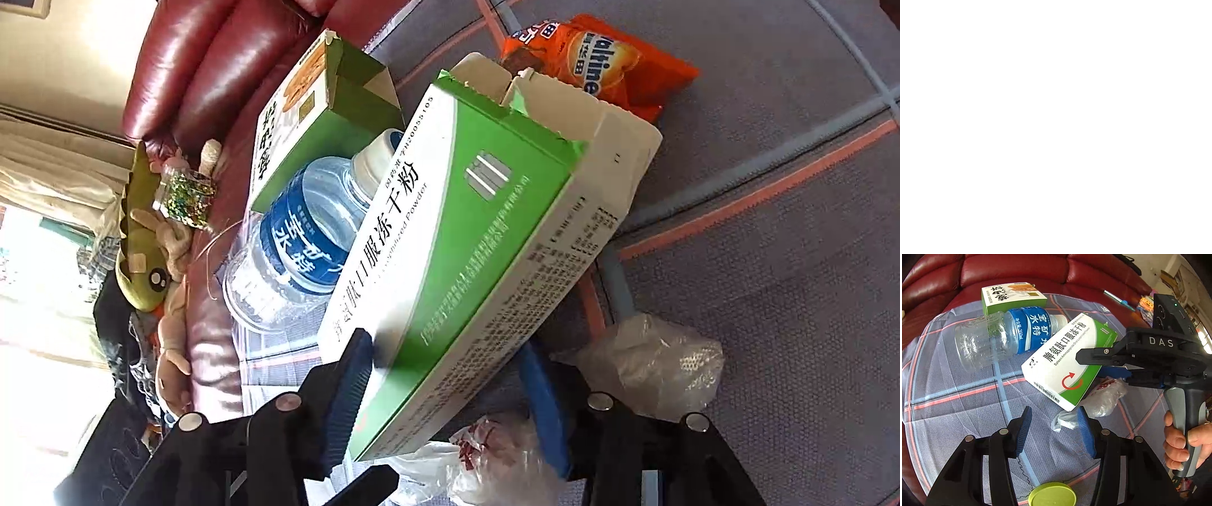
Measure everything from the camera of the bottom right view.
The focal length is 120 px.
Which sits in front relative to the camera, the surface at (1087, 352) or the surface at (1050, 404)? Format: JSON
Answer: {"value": "surface at (1087, 352)"}
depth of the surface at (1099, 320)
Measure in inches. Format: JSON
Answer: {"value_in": 11.5}
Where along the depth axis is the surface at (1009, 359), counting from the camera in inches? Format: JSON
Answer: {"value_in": 6.3}
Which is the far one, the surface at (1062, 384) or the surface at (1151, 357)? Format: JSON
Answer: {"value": "surface at (1062, 384)"}
